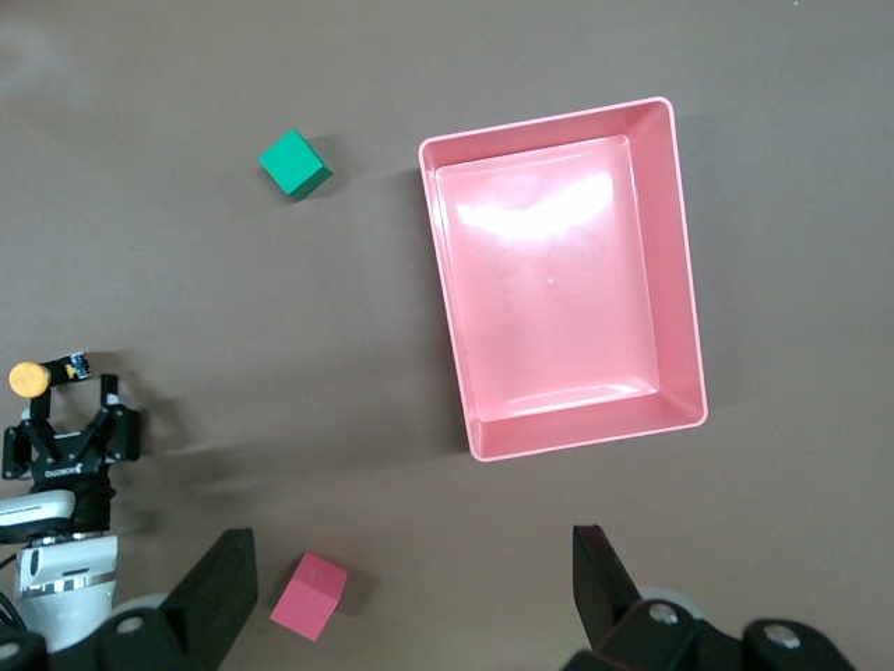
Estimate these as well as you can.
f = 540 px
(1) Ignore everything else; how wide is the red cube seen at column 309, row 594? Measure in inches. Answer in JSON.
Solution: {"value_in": 2.5}
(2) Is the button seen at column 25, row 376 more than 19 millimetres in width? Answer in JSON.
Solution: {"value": true}
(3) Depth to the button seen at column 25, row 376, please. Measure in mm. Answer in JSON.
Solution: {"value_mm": 559}
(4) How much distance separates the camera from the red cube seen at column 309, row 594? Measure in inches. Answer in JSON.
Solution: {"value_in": 24.3}
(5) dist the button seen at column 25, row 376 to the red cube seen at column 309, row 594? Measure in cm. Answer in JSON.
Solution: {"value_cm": 38.4}
